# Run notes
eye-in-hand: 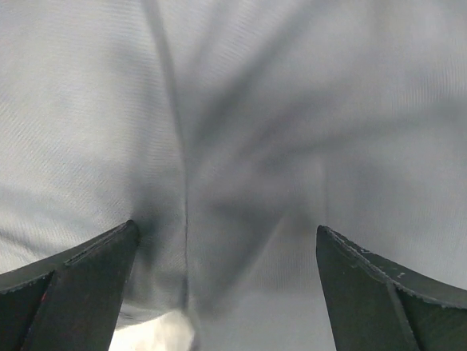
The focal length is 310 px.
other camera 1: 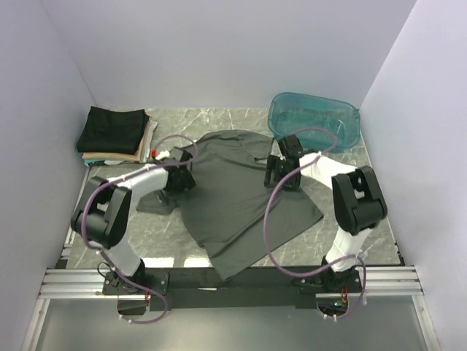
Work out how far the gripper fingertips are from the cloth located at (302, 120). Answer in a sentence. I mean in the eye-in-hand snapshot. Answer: It's 6.2 centimetres.
